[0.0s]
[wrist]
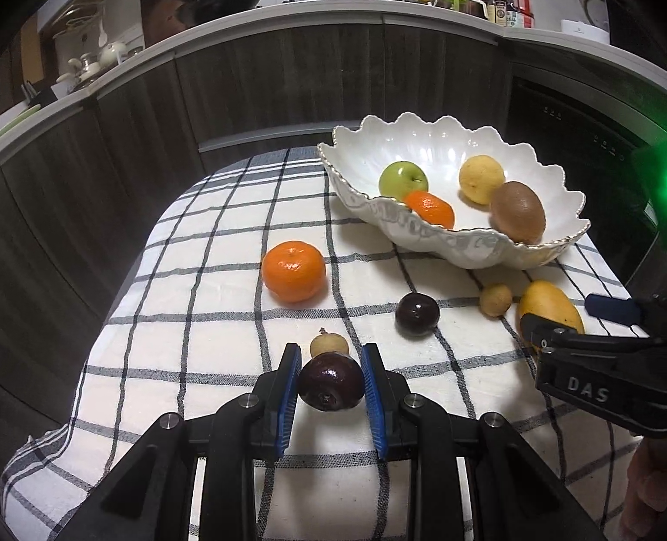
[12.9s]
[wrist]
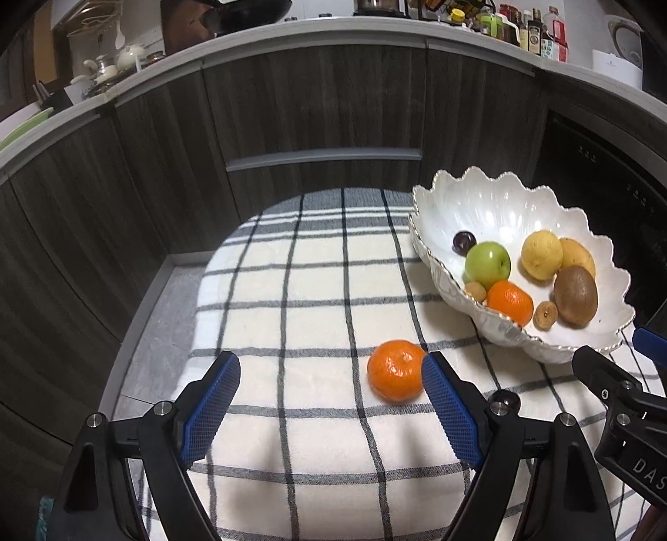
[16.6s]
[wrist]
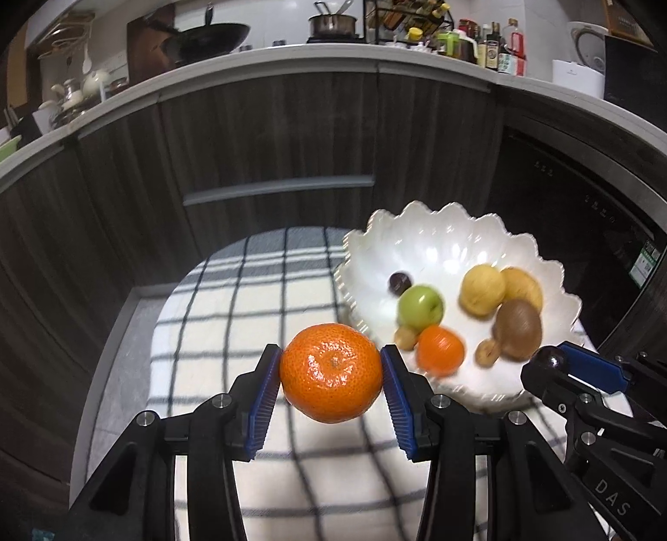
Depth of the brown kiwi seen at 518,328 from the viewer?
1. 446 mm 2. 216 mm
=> 2. 216 mm
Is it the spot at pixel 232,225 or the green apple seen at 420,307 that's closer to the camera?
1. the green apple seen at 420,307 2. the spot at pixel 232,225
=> 1. the green apple seen at 420,307
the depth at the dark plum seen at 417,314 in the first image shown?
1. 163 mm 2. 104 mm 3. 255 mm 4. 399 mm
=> 1. 163 mm
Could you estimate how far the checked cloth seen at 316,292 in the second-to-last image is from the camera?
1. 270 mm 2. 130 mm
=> 1. 270 mm
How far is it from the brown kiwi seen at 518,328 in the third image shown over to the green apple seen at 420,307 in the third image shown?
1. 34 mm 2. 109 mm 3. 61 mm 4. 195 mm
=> 2. 109 mm
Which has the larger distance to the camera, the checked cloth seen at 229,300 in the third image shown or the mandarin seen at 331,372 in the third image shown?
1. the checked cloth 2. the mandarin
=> 1. the checked cloth
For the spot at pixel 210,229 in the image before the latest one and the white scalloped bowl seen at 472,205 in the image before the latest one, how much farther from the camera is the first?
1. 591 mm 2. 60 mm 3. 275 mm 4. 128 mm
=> 1. 591 mm
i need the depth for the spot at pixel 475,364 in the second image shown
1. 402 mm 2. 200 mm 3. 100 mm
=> 2. 200 mm
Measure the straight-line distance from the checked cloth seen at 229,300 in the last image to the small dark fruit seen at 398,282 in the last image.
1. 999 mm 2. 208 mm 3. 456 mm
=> 2. 208 mm
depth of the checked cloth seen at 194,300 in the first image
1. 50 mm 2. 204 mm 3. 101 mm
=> 2. 204 mm
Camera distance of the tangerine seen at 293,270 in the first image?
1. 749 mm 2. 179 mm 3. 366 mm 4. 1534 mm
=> 2. 179 mm
